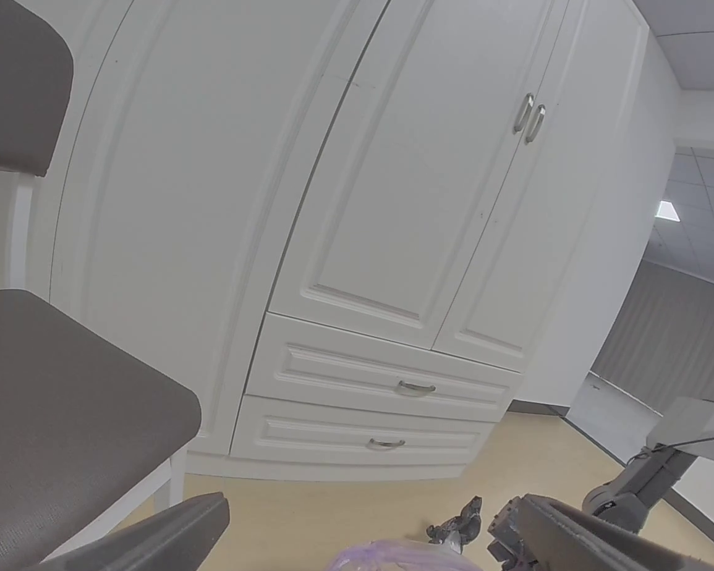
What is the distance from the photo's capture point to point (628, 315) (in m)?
4.699

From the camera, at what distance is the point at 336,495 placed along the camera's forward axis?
73.2cm

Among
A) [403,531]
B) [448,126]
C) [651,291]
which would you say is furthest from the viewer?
[651,291]

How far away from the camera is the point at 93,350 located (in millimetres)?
277

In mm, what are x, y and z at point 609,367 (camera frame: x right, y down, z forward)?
(4546, 1302, 4634)

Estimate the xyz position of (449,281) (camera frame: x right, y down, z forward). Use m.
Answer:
(0.208, -0.012, 0.714)

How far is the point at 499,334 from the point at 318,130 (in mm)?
662

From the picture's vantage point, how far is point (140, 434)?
20.4 cm

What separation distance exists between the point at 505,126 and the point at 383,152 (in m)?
0.306

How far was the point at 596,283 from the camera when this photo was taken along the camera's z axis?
180.3 centimetres

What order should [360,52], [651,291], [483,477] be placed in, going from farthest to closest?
[651,291], [483,477], [360,52]

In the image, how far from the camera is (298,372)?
0.645 m

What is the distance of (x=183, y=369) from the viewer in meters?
0.563

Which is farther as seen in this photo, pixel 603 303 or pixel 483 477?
pixel 603 303

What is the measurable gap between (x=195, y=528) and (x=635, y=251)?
2799mm

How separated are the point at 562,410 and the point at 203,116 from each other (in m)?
2.706

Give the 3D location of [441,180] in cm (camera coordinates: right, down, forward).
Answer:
(17.0, -21.9, 64.2)

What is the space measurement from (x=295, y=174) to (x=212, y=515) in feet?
1.785

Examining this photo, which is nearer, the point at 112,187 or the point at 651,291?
the point at 112,187

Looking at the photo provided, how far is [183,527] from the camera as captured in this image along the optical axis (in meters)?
0.060

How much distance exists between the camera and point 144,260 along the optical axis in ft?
1.630

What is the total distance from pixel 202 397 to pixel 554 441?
1923 millimetres

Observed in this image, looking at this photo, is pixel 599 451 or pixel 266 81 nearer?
pixel 266 81
